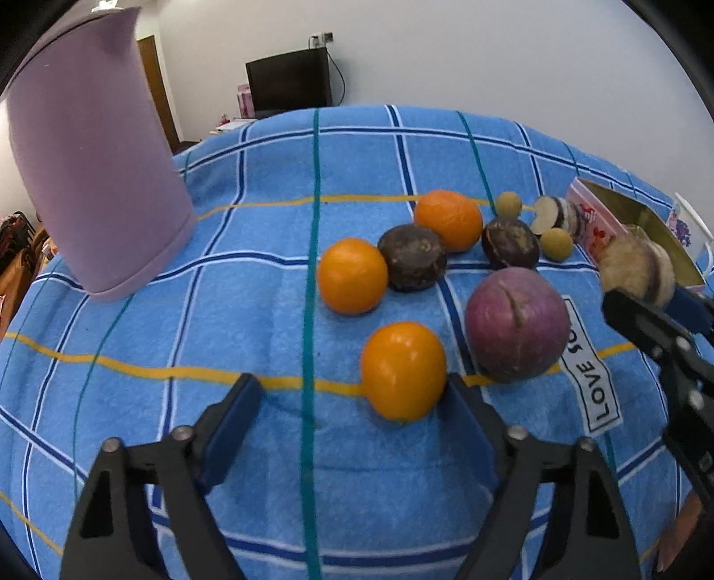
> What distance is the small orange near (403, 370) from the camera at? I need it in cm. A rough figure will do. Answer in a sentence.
The camera sees the small orange near (403, 370) at a depth of 10 centimeters.
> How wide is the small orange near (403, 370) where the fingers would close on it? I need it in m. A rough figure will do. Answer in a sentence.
Measured across, the small orange near (403, 370) comes to 0.03 meters.
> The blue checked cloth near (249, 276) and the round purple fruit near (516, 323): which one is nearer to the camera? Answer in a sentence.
Of the blue checked cloth near (249, 276) and the round purple fruit near (516, 323), the lower depth value goes to the round purple fruit.
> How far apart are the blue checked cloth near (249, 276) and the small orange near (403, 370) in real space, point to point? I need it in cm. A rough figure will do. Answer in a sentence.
Going straight from the blue checked cloth near (249, 276) to the small orange near (403, 370) covers 11 centimeters.
